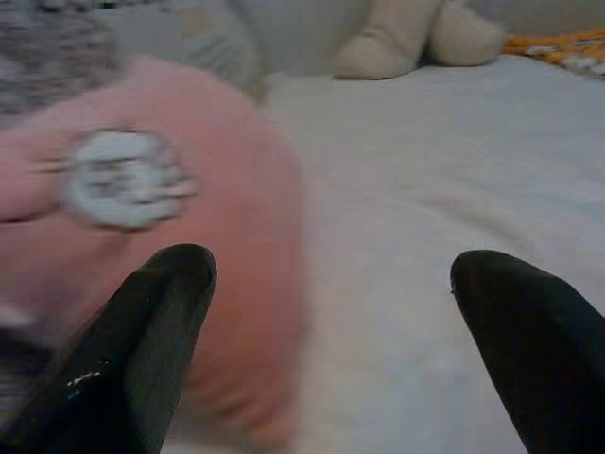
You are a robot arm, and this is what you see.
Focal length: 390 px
Q1. How far off is the pink cushion at (143, 246) from whoever took this picture?
[A] 13.1 in
[B] 8.1 in
A1. B

Q2. Compare the depth of the spot at pixel (320, 342) and the spot at pixel (111, 173). Which is farther?
[A] the spot at pixel (111, 173)
[B] the spot at pixel (320, 342)
A2. B

Q3. depth from camera for the spot at pixel (485, 341)
[A] 2.2 in
[B] 3.6 in
A3. B

Q4. Does the gap between the lens and the spot at pixel (104, 153) exceed 3.5 in?
[A] No
[B] Yes
A4. B

Q5. I'd like the distance from the camera to the spot at pixel (535, 427).
[A] 2.8 in
[B] 5.8 in
A5. A

Q6. Is the spot at pixel (214, 147) in excess of 7 in from the lens?
[A] No
[B] Yes
A6. B

Q7. Is the spot at pixel (282, 393) less than 18 in out from the lens?
[A] Yes
[B] No
A7. A

Q8. Between the pink cushion at (143, 246) and the spot at pixel (535, 427), what's the distance?
[A] 7.4 in
[B] 15.7 in
A8. A

